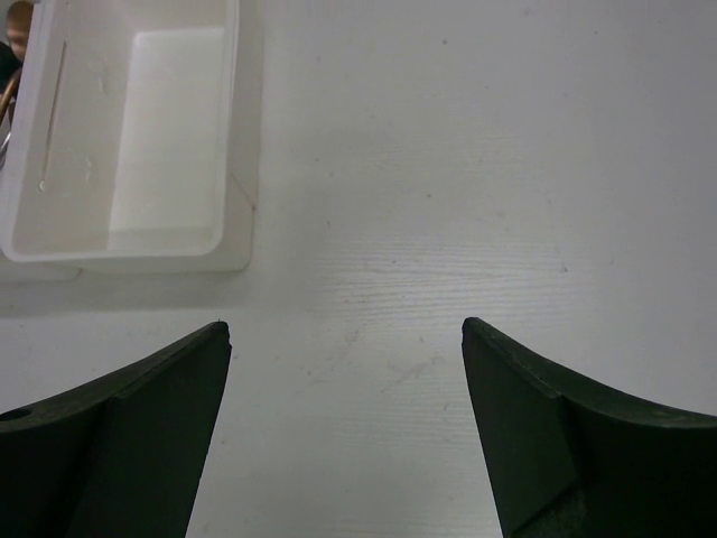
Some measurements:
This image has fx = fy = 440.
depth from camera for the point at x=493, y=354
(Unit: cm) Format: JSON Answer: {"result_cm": 11.2}
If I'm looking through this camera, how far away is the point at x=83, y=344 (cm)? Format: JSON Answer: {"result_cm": 35.3}
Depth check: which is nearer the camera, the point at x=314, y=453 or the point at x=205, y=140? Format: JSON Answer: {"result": "point at x=314, y=453"}
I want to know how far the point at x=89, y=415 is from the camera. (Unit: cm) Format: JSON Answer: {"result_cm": 7.5}
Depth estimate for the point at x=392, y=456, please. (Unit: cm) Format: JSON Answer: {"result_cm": 32.3}
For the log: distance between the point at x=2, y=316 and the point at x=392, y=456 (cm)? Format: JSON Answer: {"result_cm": 33.6}
